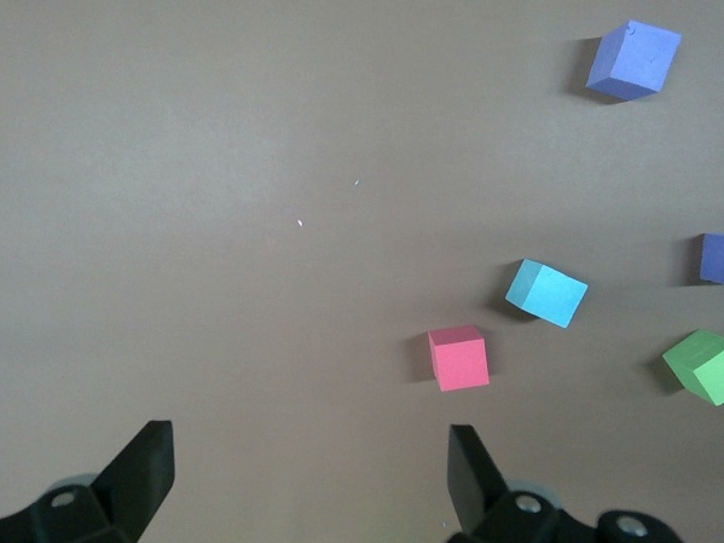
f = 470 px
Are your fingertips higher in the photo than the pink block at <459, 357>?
no
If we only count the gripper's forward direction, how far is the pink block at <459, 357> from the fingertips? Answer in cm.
40.5
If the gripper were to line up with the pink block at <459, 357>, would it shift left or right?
right
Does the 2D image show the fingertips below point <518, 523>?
no
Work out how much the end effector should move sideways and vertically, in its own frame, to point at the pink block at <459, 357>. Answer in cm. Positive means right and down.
[15.5, 7.9]
